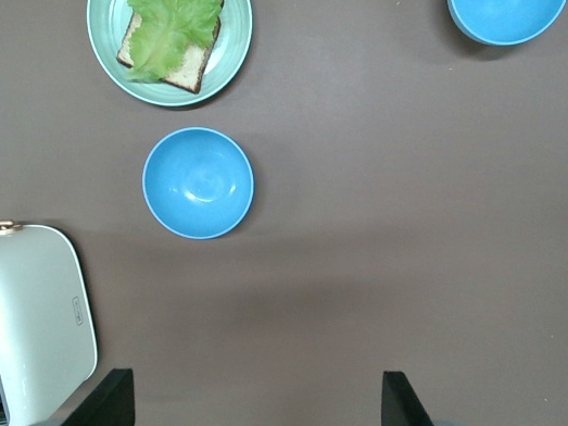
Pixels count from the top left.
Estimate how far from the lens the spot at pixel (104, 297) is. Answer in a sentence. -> The depth is 0.592m.
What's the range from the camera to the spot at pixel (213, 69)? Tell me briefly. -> Somewhere near 0.534m.
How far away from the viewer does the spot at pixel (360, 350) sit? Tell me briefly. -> About 0.595m from the camera.
